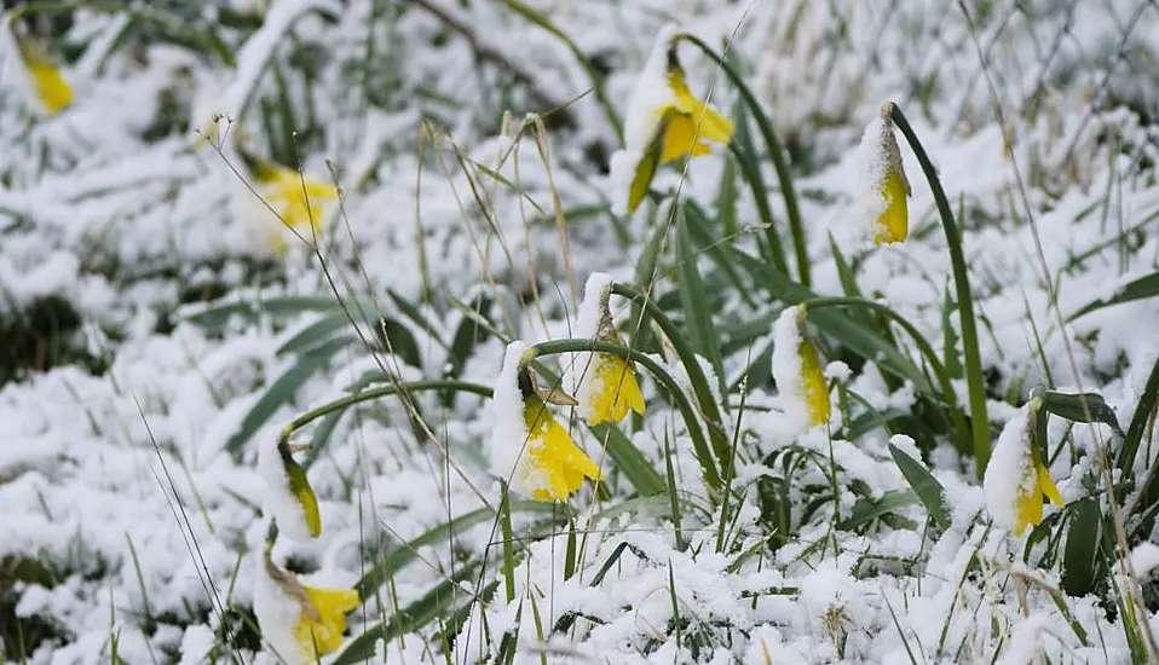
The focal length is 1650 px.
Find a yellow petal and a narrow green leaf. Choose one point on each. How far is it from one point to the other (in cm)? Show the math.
Yellow petal: at (554, 454), depth ~ 63.9 cm
Narrow green leaf: at (696, 300), depth ~ 81.7 cm
Gap across the image ~ 9.2 cm
Depth gap = 81.7 - 63.9 = 17.8 cm
Total distance = sqrt(gap across the image**2 + depth gap**2) = sqrt(9.2**2 + 17.8**2) = 20.0 cm
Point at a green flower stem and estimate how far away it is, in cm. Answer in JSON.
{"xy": [962, 295], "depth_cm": 72.1}
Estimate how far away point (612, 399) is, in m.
0.67
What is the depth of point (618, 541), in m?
0.71
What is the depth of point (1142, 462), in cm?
69.9
